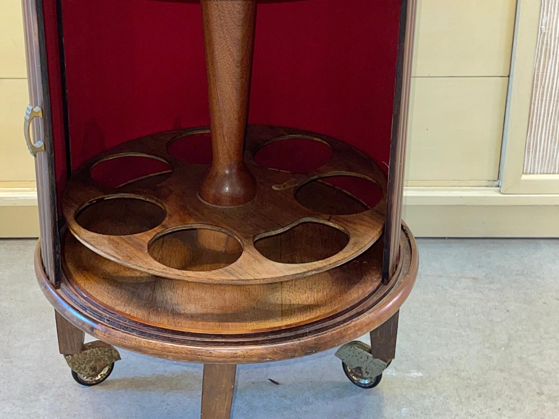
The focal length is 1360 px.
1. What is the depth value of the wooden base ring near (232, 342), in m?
Approximately 1.477 meters.
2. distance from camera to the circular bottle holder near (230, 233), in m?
It's 1.588 meters away.
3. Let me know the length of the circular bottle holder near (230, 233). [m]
About 0.396 meters.
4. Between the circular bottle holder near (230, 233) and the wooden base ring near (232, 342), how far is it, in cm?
I'd say 15.5 centimeters.
